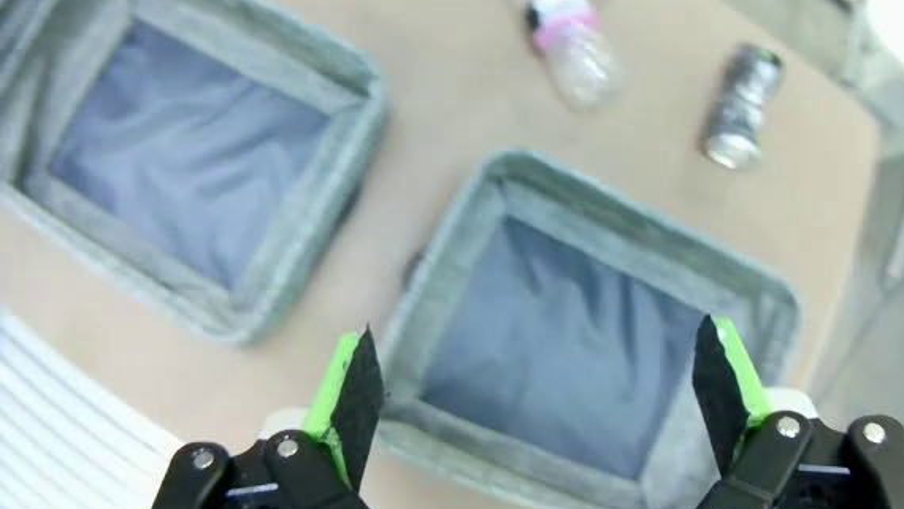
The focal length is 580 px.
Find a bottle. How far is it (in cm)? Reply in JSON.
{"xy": [562, 18], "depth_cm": 45.4}
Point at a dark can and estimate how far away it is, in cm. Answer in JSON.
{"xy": [752, 76], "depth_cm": 49.7}
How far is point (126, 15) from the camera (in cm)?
41.2
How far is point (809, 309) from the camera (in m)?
0.513
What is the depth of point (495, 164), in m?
0.394
